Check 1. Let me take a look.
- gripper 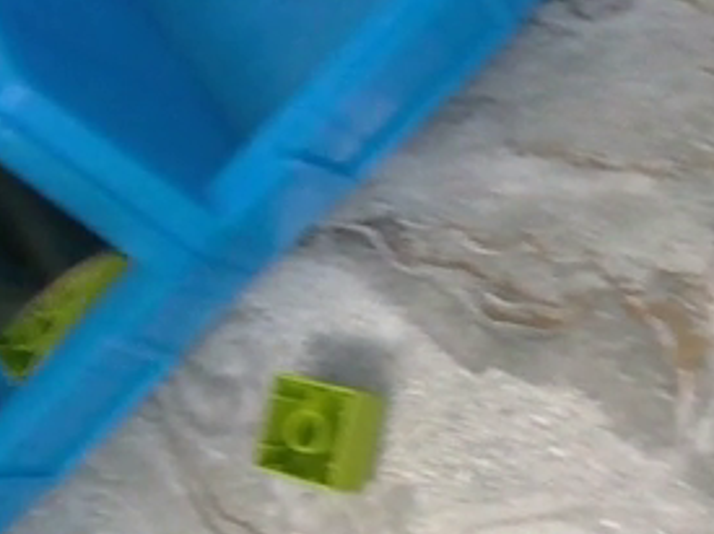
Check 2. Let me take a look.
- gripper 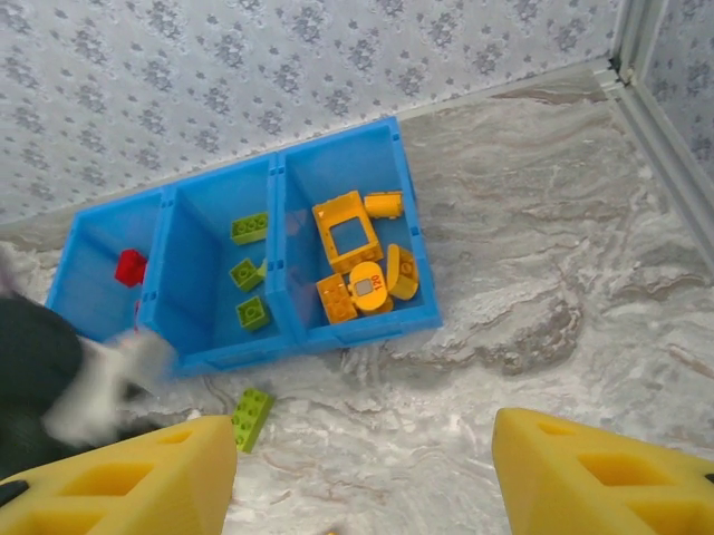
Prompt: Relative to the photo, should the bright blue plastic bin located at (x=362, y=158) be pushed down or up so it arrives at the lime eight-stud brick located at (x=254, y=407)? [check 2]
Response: down

